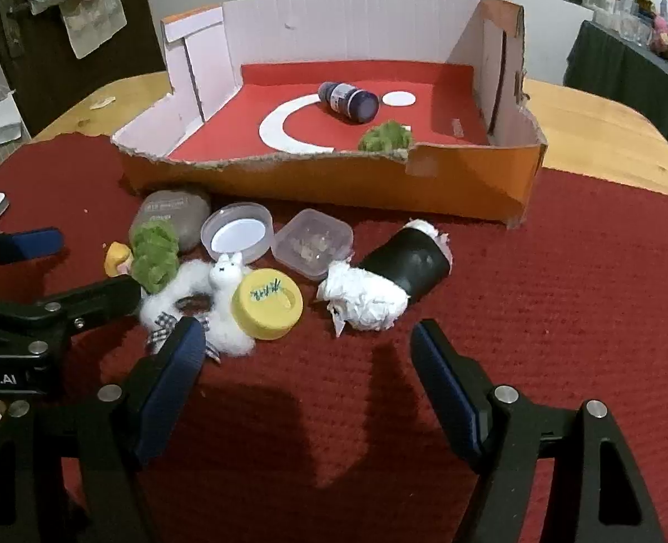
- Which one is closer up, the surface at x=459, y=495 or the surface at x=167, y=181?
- the surface at x=459, y=495
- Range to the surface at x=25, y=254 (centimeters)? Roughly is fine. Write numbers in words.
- fifteen centimetres
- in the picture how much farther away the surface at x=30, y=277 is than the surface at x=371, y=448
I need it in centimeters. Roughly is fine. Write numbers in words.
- six centimetres
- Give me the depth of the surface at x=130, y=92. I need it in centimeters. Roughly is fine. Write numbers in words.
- forty-three centimetres
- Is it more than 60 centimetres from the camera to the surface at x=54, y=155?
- no
